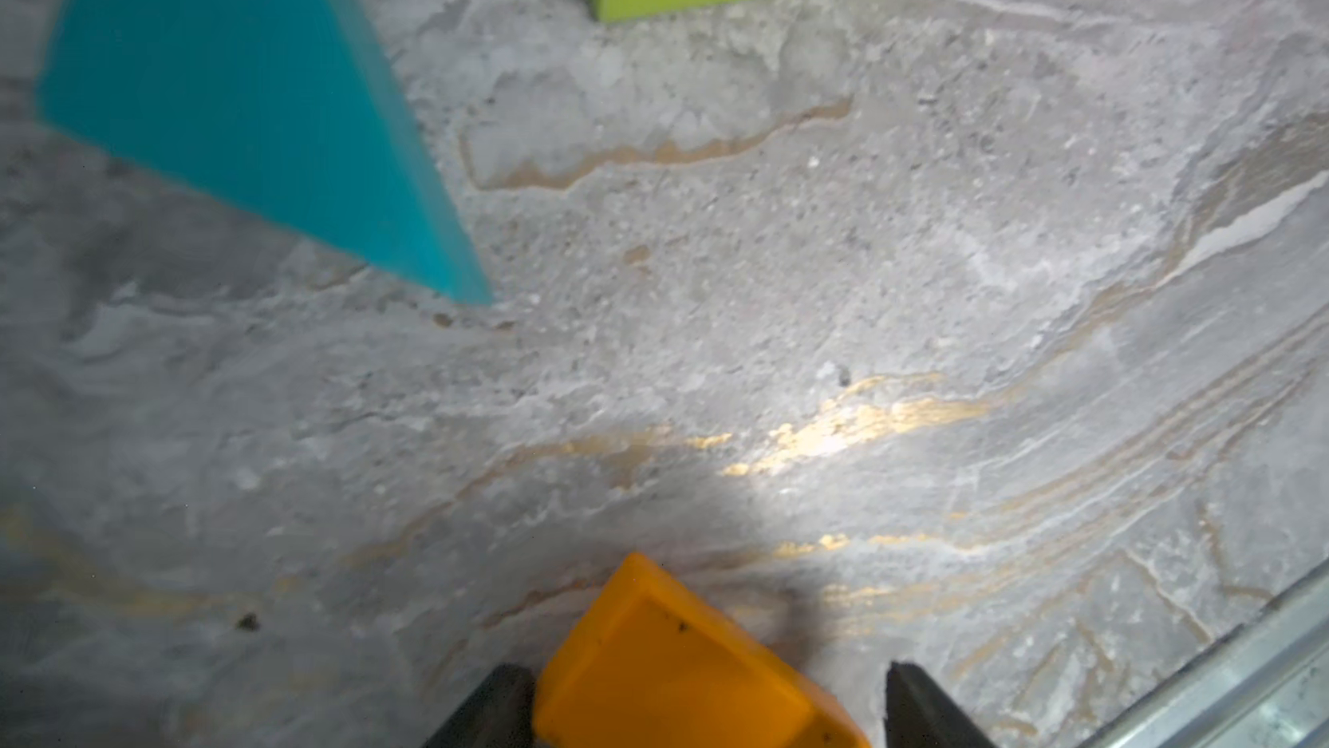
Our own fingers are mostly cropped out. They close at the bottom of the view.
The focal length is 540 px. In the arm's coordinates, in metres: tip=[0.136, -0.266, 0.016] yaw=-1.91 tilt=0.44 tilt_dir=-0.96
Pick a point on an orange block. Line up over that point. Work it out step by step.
Orange block: pixel (685, 719)
Going straight down, the gripper lands at: (711, 696)
Gap right in the picture ≈ -0.006 m
Gap up in the picture ≈ 0.002 m
Picture right, in the arm's axes = (cos(yaw), sin(yaw)) = (cos(-1.91), sin(-1.91)) = (-0.333, -0.943)
Picture up, in the arm's axes = (-sin(yaw), cos(yaw)) = (0.943, -0.333)
Move = gap right * picture right + gap up * picture up = -0.006 * (-0.333, -0.943) + 0.002 * (0.943, -0.333) = (0.004, 0.005) m
New position = tip + move = (0.136, -0.266) + (0.004, 0.005) = (0.140, -0.261) m
Distance to move = sqrt(0.004^2 + 0.005^2) = 0.006 m
Lined up before the move (within 0.02 m)? 0.006 < 0.02, so yes
